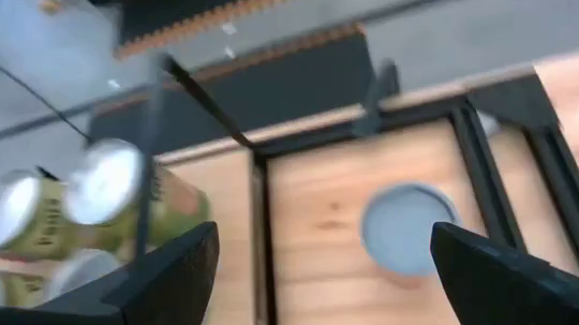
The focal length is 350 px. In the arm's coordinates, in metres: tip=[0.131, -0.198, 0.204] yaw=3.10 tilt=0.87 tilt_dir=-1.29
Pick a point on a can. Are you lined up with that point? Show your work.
Can: pixel (17, 225)
Going straight down, the gripper lands at: (404, 304)
Error right in the image ≈ -0.280 m
Error up in the image ≈ 0.054 m
Image right, in the arm's axes = (cos(yaw), sin(yaw)) = (cos(3.10), sin(3.10)) = (-0.999, 0.042)
Image up, in the arm's axes = (-sin(yaw), cos(yaw)) = (-0.042, -0.999)
Move = error right * image right + error up * image up = -0.280 * (-0.999, 0.042) + 0.054 * (-0.042, -0.999) = (0.277, -0.066) m
Goal = tip + move = (0.131, -0.198) + (0.277, -0.066) = (0.408, -0.264) m
Distance to move = sqrt(0.277^2 + (-0.066)^2) = 0.285 m
Lined up (within 0.02 m)? 0.285 >= 0.02, so no
